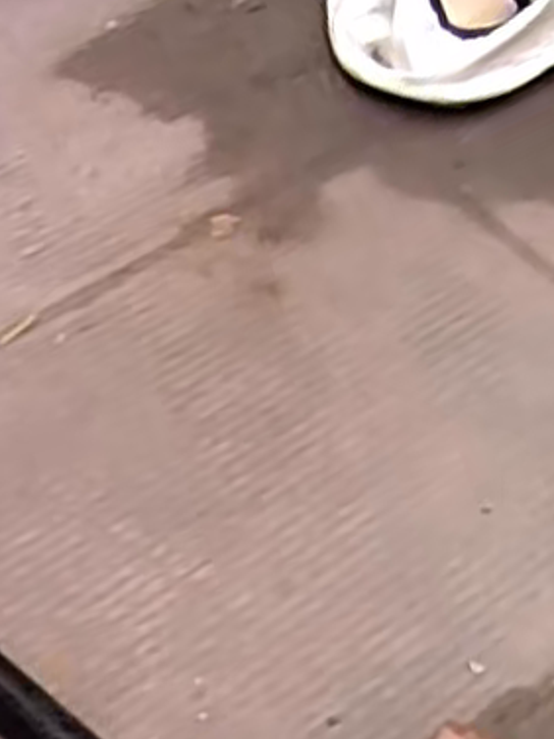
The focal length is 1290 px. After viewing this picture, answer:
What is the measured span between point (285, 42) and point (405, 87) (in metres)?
0.104

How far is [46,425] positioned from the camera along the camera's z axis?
2.179ft

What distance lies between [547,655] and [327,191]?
1.038 feet

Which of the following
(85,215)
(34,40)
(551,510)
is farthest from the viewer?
(34,40)

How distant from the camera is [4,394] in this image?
26.81 inches

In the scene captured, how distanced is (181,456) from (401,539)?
4.70 inches

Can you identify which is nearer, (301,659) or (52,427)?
(301,659)

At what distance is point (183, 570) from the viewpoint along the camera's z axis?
60.5 cm

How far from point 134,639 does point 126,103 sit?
1.221 ft

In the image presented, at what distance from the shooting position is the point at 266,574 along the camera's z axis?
0.597 meters

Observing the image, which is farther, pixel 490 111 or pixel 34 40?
pixel 34 40

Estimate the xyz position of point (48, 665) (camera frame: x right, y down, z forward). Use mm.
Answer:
(-100, 130, 582)

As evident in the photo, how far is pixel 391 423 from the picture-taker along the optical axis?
2.120ft

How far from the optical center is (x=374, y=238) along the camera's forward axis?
0.731 metres

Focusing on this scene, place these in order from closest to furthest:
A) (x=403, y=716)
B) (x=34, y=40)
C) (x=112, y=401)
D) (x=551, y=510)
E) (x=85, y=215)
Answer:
(x=403, y=716) < (x=551, y=510) < (x=112, y=401) < (x=85, y=215) < (x=34, y=40)

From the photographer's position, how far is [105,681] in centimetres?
57.4

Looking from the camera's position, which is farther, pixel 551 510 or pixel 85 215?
pixel 85 215

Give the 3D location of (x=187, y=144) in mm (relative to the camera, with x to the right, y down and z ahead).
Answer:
(-54, -138, 791)

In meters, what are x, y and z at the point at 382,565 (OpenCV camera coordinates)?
(0.049, 0.090, 0.595)

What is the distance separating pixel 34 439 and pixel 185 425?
7.6cm

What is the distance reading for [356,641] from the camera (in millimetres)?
572

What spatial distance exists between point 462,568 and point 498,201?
24.6 cm

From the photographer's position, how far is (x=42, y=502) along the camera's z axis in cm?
63.5
